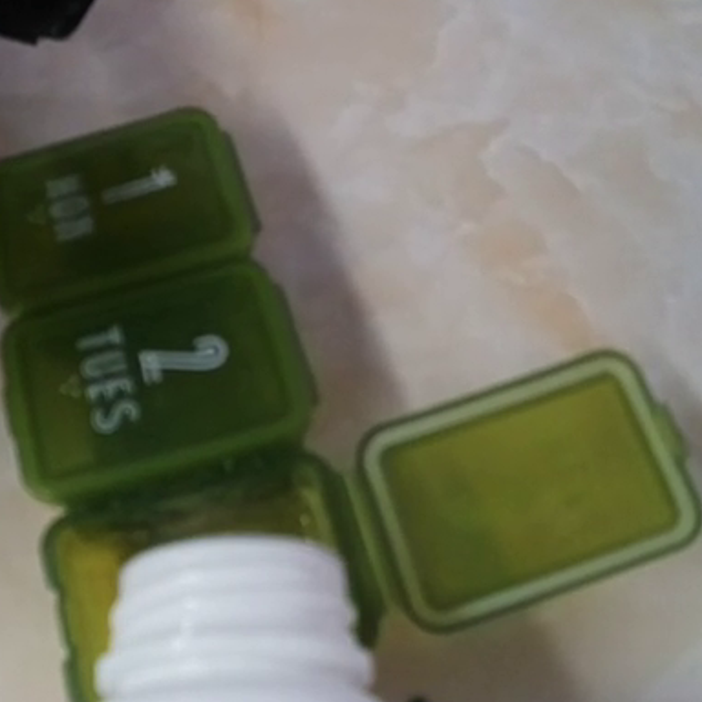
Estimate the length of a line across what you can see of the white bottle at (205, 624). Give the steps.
Physical size ≈ 2.5 cm
Edge pixels: (112, 624), (353, 624)
Apparent size = 353 - 112 = 241 px
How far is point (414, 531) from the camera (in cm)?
11.6
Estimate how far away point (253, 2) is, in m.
0.20
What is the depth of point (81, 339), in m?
0.13
